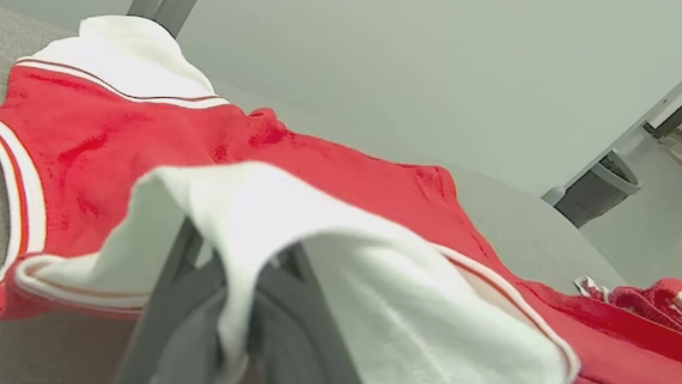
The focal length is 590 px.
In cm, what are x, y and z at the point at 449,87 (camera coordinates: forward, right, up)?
(102.8, 18.2, 17.9)

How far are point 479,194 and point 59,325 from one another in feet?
1.67

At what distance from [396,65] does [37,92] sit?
0.70m

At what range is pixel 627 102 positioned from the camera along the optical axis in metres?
1.24

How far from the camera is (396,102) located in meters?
1.00

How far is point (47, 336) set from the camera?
0.762 feet

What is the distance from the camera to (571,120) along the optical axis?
122.1cm

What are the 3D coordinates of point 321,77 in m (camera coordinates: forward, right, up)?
(0.903, -0.028, 0.180)

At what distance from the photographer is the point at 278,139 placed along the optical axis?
43.3 cm

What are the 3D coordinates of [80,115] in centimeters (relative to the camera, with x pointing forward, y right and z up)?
(31.7, -15.0, 4.5)

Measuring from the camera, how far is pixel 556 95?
1151 millimetres

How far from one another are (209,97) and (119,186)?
0.15 metres

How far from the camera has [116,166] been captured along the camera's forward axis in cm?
30.0

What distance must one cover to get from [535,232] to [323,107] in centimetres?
39.6

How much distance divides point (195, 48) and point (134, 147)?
0.50 metres

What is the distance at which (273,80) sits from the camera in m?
0.87

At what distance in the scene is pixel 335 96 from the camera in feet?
3.09

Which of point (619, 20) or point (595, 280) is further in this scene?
point (619, 20)

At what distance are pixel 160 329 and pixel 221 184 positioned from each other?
0.03 metres
